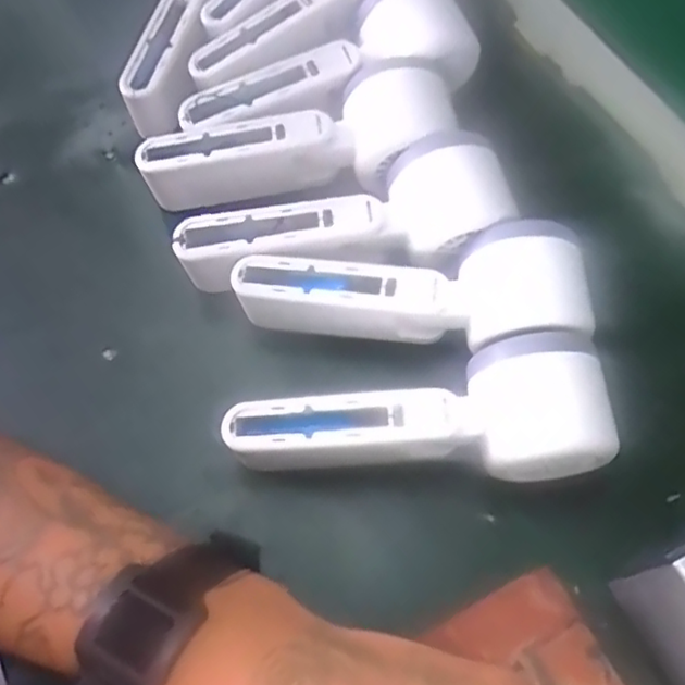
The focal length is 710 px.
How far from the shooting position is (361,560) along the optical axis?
33.1 centimetres

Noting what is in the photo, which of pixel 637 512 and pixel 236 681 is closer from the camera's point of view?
pixel 236 681

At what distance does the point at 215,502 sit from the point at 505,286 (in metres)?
0.169

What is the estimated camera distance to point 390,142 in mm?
349

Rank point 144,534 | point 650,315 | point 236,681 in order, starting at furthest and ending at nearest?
1. point 650,315
2. point 144,534
3. point 236,681

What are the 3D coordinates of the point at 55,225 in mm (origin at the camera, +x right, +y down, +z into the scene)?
(-156, -64, 385)

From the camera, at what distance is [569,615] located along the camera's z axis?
0.272 m

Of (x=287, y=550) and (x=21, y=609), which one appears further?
(x=287, y=550)

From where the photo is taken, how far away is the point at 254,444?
0.302 metres

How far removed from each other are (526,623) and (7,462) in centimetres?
21.0

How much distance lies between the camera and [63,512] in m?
0.258

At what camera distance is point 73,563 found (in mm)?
243

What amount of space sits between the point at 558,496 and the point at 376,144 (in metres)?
0.190

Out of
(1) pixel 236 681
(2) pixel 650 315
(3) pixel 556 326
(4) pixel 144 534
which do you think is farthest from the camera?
(2) pixel 650 315

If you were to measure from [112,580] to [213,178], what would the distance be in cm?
20.9

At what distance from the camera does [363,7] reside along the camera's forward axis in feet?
1.264

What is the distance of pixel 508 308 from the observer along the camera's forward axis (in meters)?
0.320

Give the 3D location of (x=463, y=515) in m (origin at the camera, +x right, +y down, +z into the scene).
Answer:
(0.056, 0.080, 0.327)

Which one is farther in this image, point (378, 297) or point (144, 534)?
point (378, 297)

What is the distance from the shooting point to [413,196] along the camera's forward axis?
1.115ft

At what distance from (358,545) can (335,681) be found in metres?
0.113

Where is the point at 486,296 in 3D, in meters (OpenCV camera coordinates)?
(0.066, -0.021, 0.324)

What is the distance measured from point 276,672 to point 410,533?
122 millimetres
